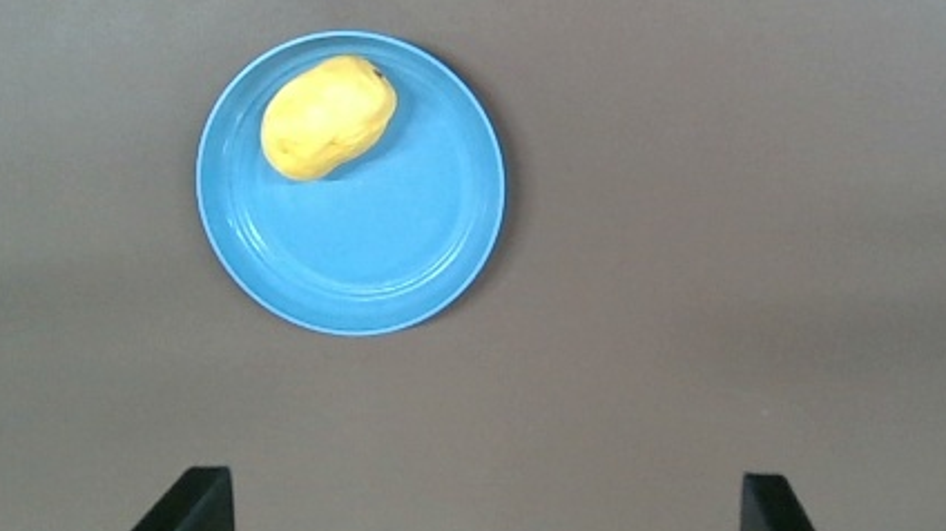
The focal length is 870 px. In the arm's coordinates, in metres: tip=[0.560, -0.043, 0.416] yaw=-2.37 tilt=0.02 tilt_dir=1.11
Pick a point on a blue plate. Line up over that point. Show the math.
Blue plate: at (360, 250)
Spot straight below the gripper: (544, 187)
Gap right in the image: about -0.123 m
Gap up in the image: about -0.041 m
Image right, in the arm's axes = (cos(yaw), sin(yaw)) = (cos(-2.37), sin(-2.37)) = (-0.717, -0.697)
Image up, in the arm's axes = (-sin(yaw), cos(yaw)) = (0.697, -0.717)
Move = gap right * image right + gap up * image up = -0.123 * (-0.717, -0.697) + (-0.041) * (0.697, -0.717) = (0.060, 0.115) m
Target = tip + move = (0.560, -0.043) + (0.060, 0.115) = (0.620, 0.072) m
Distance to move = sqrt(0.060^2 + 0.115^2) = 0.130 m
Already lined up (within 0.02 m)? 0.130 >= 0.02, so no
